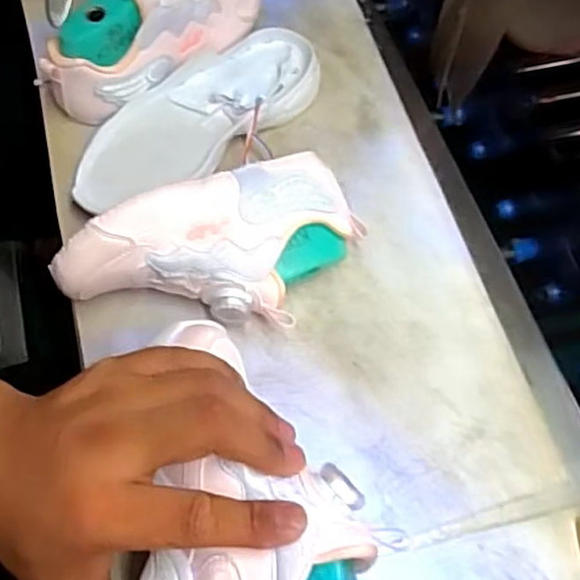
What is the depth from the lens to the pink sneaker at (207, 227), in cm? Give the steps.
Edges: (66, 297), (355, 219)
Real span across the line of sight ≈ 18.6 cm
Span in the image = sqrt((355 - 66)^2 + (297 - 219)^2) = 299 px
Focal length ≈ 680 px
Depth = focal length * real span / span in the image = 680 * 18.6 / 299 = 42.3 cm
